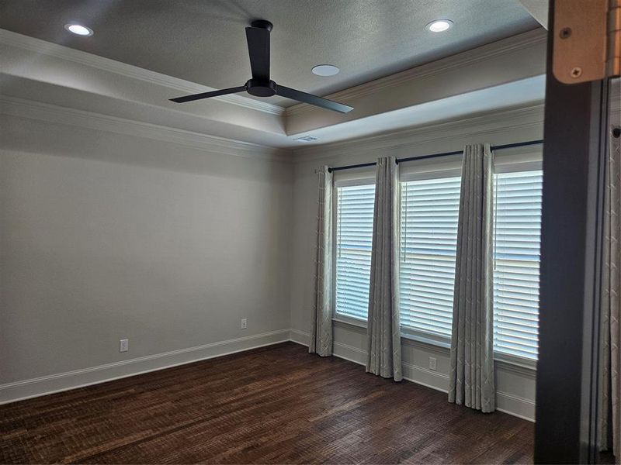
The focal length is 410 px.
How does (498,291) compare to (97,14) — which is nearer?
(97,14)

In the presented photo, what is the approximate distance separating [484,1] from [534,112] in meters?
1.38

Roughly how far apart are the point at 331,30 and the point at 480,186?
1922 mm

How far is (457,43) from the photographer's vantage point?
9.99ft

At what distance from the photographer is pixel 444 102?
346cm

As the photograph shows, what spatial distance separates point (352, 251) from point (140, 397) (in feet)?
9.13

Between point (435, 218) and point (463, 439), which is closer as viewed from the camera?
point (463, 439)

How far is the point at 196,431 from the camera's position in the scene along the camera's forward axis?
3254mm

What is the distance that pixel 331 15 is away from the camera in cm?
264

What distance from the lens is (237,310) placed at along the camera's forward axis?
17.5 feet

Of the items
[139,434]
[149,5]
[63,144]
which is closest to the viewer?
[149,5]

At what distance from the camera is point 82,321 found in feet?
13.3

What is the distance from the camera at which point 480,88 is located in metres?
3.14

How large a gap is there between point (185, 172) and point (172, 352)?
2082 mm

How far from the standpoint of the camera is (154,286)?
15.0 feet

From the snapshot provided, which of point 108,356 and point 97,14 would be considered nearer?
point 97,14

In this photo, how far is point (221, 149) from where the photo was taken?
511 cm

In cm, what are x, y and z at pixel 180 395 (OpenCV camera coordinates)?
(-123, 155, 391)

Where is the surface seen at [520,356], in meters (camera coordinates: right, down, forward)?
(1.81, 1.08, 3.56)

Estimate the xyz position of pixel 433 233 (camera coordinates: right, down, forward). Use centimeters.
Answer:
(126, 1, 423)

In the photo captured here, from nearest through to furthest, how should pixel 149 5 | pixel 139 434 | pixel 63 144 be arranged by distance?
pixel 149 5 → pixel 139 434 → pixel 63 144

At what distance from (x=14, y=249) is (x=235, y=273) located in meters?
2.36

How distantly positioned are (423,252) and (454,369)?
3.88 feet
